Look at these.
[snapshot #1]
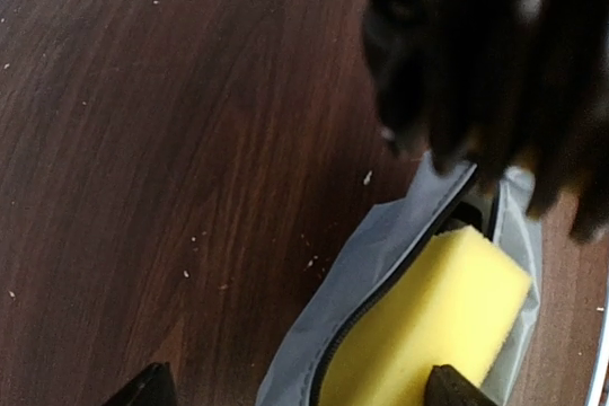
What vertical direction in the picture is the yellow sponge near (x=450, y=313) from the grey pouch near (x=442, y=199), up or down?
down
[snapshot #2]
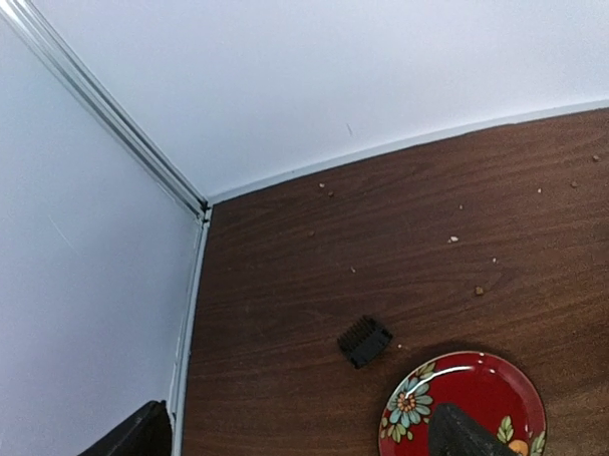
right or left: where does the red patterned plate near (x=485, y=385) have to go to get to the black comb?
left
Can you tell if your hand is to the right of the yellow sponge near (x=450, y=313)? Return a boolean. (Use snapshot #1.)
false
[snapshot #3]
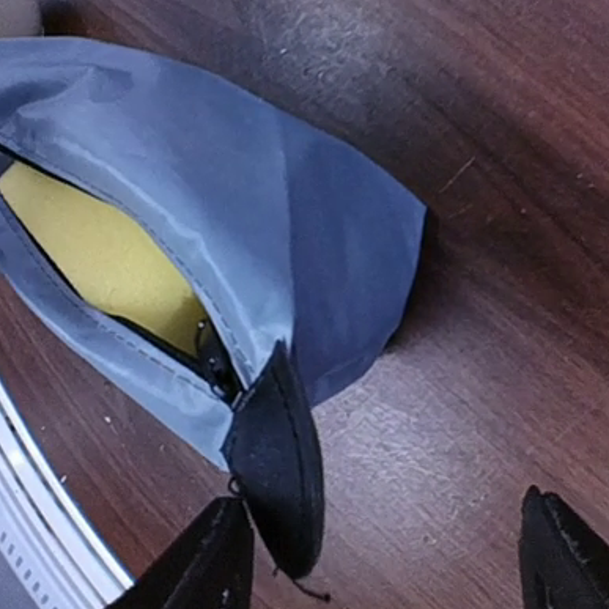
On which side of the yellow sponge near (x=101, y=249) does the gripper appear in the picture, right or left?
right
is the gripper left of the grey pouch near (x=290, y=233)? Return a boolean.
false
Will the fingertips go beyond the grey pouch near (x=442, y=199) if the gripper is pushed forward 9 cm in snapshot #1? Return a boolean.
true
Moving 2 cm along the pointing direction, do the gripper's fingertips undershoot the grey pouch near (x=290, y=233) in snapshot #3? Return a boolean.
true
